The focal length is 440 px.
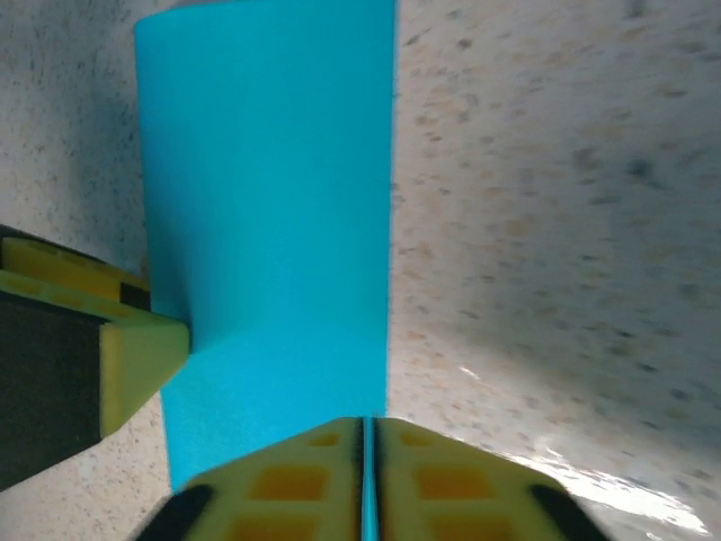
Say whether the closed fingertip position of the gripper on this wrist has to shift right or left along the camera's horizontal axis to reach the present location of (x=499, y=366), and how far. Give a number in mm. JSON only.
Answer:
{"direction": "right", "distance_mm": 33}

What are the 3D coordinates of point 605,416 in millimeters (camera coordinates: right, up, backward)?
(55, -32, -99)

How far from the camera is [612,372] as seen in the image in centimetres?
9.7

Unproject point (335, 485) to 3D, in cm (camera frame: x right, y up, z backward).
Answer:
(-0.4, -3.1, -6.4)

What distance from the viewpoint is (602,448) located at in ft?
0.329

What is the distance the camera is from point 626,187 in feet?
0.297

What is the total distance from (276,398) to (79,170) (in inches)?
5.76

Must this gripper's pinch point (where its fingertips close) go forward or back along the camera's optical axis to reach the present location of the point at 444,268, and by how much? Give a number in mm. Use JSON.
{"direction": "forward", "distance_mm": 21}

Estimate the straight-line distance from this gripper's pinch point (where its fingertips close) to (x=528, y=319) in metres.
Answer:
0.047

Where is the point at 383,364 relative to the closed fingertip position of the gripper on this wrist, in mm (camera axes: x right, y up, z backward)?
(5, 9, -35)

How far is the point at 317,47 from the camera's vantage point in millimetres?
122

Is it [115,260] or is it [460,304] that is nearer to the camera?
[460,304]

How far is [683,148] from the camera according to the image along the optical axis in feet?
0.277

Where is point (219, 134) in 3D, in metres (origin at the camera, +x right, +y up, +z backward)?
(-0.045, 0.045, -0.139)

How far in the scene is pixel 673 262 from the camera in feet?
0.289

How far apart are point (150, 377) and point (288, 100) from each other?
0.310ft

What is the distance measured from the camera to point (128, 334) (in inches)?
4.94

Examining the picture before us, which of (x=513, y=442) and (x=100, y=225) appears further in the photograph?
(x=100, y=225)

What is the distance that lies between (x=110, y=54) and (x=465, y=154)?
0.515 ft

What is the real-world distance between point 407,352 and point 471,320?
0.021 metres

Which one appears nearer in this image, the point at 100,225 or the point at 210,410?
the point at 210,410

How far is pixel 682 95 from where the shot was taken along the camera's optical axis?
0.083 m

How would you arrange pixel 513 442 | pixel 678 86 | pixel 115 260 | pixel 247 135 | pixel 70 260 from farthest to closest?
pixel 115 260 → pixel 70 260 → pixel 247 135 → pixel 513 442 → pixel 678 86

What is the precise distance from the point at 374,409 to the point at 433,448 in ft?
0.193

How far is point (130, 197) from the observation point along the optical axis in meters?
0.184

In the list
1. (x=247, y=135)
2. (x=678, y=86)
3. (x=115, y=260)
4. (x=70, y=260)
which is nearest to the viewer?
(x=678, y=86)

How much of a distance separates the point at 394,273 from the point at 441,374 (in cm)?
3.0
